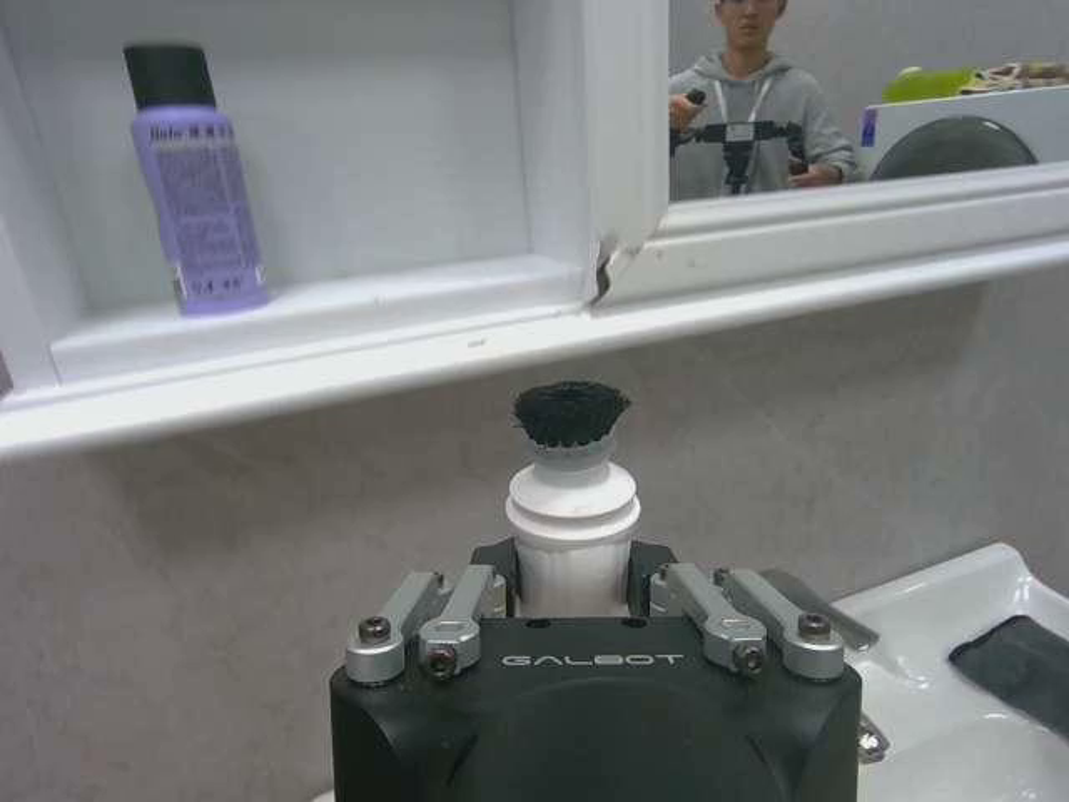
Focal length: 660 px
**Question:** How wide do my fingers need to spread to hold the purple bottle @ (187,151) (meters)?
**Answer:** about 0.041 m

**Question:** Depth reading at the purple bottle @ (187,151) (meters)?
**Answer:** about 0.295 m

